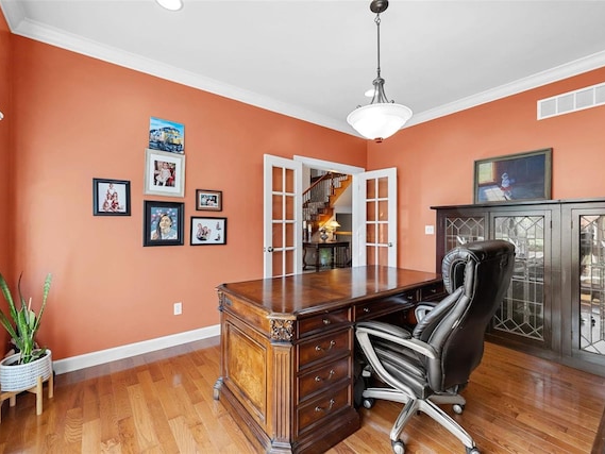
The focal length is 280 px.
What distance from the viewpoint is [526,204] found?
2697 millimetres

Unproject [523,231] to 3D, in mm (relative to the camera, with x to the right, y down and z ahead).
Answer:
(2177, 40, 2781)

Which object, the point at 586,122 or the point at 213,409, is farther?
the point at 586,122

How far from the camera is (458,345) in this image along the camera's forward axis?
57.7 inches

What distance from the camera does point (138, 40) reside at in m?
2.47

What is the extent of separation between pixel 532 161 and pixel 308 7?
2723mm

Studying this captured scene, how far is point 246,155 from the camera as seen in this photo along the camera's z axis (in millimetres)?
3430

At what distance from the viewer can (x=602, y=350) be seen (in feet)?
7.69

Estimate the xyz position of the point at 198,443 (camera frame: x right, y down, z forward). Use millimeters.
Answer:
(-590, 1232, 1620)

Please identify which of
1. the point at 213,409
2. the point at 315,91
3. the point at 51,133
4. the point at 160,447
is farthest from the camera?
the point at 315,91

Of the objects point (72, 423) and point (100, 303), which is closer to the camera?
point (72, 423)

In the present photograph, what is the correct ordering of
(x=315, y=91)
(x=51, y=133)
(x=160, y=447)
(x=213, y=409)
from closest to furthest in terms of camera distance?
(x=160, y=447) → (x=213, y=409) → (x=51, y=133) → (x=315, y=91)

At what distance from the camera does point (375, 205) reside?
443cm

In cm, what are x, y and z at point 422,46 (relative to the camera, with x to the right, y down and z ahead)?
(106, -159, 248)

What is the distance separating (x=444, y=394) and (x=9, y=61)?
3.90 metres

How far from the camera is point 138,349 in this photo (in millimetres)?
2726

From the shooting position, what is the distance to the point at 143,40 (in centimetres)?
247

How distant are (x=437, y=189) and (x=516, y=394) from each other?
8.10 ft

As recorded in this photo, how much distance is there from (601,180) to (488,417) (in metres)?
2.41

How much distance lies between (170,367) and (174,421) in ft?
2.55

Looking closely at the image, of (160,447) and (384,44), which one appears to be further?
(384,44)

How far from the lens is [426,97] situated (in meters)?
3.48

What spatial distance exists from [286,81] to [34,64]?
2163 mm
